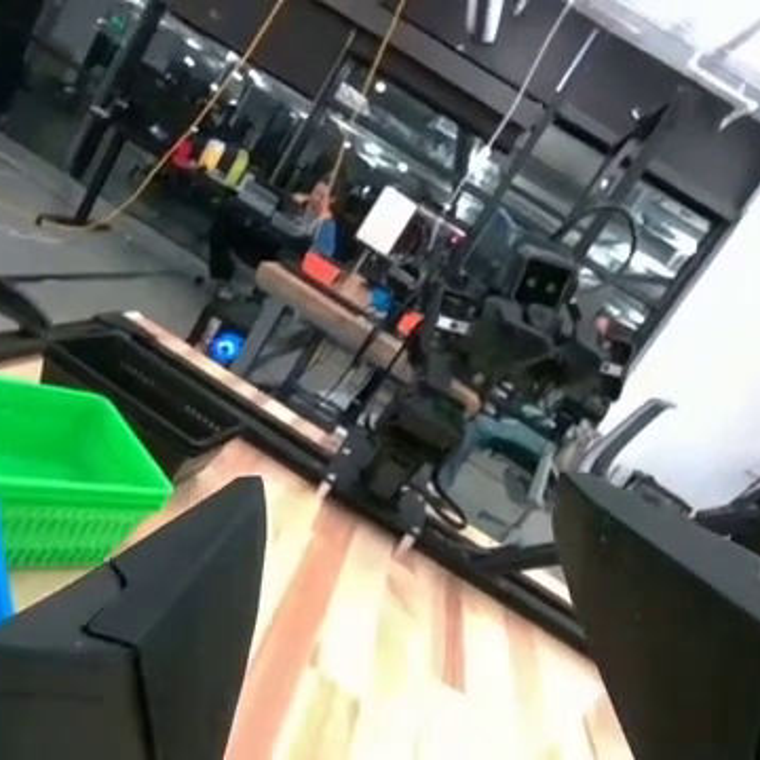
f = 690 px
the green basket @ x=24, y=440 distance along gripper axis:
0.33 m
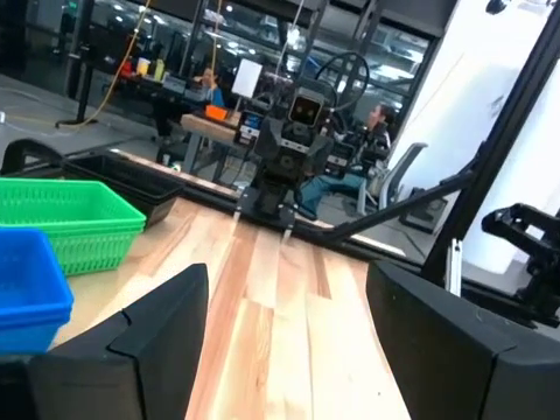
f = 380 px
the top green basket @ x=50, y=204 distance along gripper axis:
0.33 m
